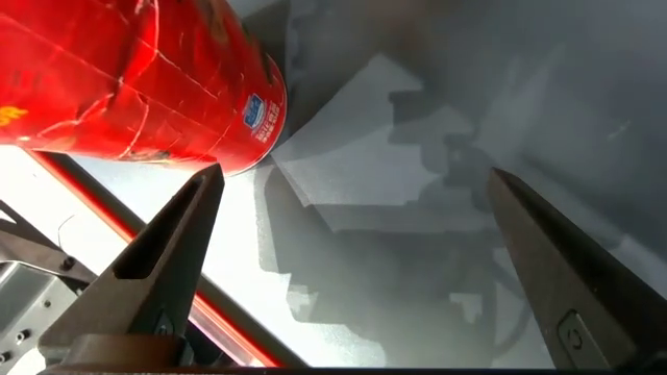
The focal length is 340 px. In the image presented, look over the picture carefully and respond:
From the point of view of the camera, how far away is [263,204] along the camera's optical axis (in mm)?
176

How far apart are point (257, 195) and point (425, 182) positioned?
86 mm

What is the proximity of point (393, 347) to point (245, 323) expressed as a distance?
2.93 inches

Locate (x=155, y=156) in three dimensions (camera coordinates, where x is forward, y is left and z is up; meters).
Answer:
(0.107, 0.056, 0.009)

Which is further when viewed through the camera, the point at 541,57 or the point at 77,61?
the point at 541,57

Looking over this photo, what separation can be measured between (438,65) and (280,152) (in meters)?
0.096

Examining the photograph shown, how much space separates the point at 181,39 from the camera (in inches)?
3.31

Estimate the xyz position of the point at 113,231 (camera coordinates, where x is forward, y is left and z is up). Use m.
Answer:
(0.174, 0.113, -0.023)

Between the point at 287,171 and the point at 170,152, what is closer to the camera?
the point at 170,152

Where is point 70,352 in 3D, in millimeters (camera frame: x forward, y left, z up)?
(59, 45, -29)

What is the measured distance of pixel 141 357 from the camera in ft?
0.190

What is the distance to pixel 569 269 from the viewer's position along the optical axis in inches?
3.01

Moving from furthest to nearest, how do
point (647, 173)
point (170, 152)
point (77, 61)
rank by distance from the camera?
point (647, 173)
point (170, 152)
point (77, 61)

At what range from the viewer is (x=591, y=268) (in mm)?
77

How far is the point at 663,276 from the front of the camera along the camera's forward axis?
16.5 centimetres

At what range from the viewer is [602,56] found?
17.8cm

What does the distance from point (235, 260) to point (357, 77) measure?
0.379 ft

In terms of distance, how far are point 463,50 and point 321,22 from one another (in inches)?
3.06

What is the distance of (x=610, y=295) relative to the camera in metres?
0.069

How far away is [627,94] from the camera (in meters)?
0.175

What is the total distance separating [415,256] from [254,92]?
0.108 m

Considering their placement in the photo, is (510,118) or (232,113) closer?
(232,113)

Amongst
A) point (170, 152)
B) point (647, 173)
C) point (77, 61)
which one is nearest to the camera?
point (77, 61)
